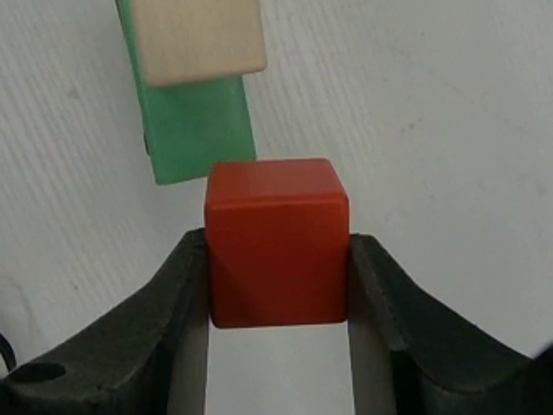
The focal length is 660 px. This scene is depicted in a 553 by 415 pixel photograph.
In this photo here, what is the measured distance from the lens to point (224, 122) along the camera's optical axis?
0.182 m

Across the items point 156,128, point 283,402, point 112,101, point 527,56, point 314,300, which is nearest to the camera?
point 314,300

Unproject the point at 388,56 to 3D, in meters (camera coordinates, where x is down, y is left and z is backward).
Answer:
(-0.072, -0.053, -0.308)

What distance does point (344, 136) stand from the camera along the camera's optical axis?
314 millimetres

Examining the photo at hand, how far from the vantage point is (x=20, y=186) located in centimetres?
29.4

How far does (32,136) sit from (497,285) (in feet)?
0.790

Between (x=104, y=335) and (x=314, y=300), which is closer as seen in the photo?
(x=104, y=335)

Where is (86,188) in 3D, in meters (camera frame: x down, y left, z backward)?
(-0.009, 0.086, -0.299)

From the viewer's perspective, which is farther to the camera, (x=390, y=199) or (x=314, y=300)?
(x=390, y=199)

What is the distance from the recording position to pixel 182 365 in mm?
102

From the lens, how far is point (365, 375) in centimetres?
11.9

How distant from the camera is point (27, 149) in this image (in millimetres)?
290

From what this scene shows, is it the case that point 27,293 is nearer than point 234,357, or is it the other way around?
point 27,293

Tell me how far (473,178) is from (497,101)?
0.040 m

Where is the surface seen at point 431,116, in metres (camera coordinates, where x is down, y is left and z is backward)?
(-0.045, -0.076, -0.319)

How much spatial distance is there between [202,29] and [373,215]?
0.194 metres

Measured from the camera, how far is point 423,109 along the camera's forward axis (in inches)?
12.50

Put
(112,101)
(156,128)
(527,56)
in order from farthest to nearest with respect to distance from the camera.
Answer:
(527,56), (112,101), (156,128)

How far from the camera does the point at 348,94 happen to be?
1.016 feet

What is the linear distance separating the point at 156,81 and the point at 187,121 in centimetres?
3.1

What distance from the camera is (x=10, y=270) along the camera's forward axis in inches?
11.86

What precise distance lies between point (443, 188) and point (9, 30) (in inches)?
8.46
